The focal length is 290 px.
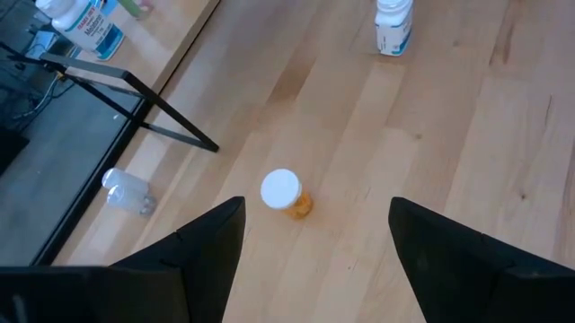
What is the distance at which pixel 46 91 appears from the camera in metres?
2.58

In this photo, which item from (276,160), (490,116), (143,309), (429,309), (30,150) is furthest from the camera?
(30,150)

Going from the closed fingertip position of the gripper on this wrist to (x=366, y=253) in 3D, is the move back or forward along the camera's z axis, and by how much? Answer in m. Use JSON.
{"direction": "forward", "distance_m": 0.213}

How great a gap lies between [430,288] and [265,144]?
36.6 cm

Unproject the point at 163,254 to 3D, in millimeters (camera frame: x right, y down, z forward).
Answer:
(-29, 21, 66)

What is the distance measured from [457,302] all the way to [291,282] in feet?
0.96

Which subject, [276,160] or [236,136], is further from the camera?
[236,136]

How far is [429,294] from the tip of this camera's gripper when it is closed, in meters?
0.04

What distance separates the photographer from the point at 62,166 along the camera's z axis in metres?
2.04

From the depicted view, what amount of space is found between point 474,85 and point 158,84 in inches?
15.26

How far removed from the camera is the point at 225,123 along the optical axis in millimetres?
478

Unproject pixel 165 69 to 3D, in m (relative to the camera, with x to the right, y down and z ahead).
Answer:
(-0.150, -0.114, 0.349)

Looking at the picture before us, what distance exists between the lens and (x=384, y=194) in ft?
1.12

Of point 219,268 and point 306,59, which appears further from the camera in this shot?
point 306,59

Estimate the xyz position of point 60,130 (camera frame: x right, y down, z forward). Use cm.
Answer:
(-178.7, -26.3, 223.8)

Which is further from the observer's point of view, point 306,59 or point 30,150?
point 30,150

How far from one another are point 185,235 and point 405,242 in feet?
0.22

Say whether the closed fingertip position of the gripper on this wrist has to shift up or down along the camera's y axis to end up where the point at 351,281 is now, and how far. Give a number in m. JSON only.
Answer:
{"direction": "down", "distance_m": 0.109}

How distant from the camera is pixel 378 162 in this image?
361 mm

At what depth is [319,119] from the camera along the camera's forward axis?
1.369 ft

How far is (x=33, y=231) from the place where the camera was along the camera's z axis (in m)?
1.87

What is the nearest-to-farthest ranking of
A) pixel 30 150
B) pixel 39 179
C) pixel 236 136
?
pixel 236 136
pixel 39 179
pixel 30 150

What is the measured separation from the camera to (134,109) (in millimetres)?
540

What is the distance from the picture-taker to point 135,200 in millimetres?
434

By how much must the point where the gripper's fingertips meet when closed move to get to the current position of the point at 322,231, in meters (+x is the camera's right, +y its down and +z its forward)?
(0.028, 0.062, 0.240)

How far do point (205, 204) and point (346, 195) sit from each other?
20.6 cm
